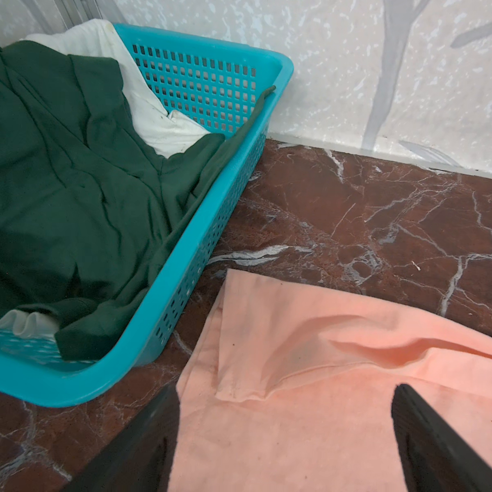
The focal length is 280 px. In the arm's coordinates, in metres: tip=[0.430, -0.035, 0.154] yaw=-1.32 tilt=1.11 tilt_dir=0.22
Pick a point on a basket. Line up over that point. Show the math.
Basket: at (207, 77)
Going straight down, the gripper lands at: (274, 439)
Offset right in the picture: about -0.093 m
Offset up in the picture: about 0.356 m
Picture right, in the arm's axes = (cos(yaw), sin(yaw)) = (cos(-1.32), sin(-1.32)) = (0.248, -0.969)
Picture up, in the arm's axes = (-sin(yaw), cos(yaw)) = (0.969, 0.248)
Move = offset right * picture right + offset up * picture up = -0.093 * (0.248, -0.969) + 0.356 * (0.969, 0.248) = (0.322, 0.178) m
Goal = tip + move = (0.430, -0.035) + (0.322, 0.178) = (0.752, 0.143) m
Length of the move = sqrt(0.322^2 + 0.178^2) = 0.368 m
Lined up before moving (within 0.02 m)? 0.368 >= 0.02, so no
